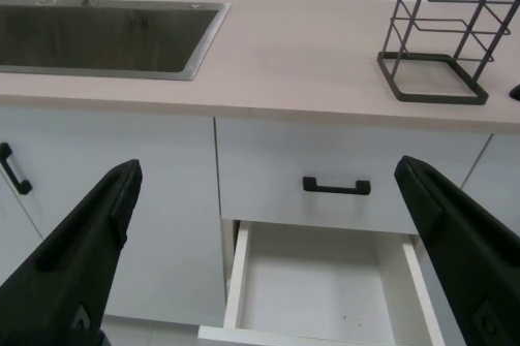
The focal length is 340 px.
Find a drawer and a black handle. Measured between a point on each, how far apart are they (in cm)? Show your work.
Drawer: at (327, 294), depth ≈ 67.6 cm
Black handle: at (3, 150), depth ≈ 52.3 cm
Gap in the image plane ≈ 60.4 cm
Depth gap = 67.6 - 52.3 = 15.3 cm
Distance = √(gap in the image plane² + depth gap²) = √(60.4² + 15.3²) = 62.3 cm
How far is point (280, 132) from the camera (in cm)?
46.5
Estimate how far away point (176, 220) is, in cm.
60.4
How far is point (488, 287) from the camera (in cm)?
8.1
